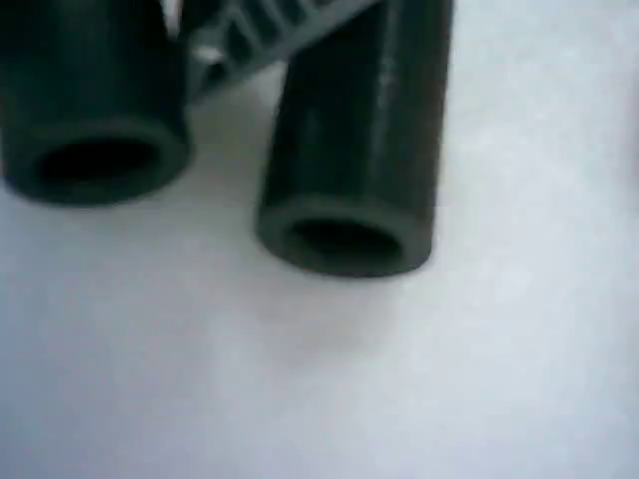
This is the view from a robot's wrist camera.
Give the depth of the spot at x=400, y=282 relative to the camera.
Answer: approx. 0.117 m
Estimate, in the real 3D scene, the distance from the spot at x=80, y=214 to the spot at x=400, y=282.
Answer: approx. 0.083 m
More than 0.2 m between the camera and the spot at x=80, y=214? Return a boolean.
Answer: false
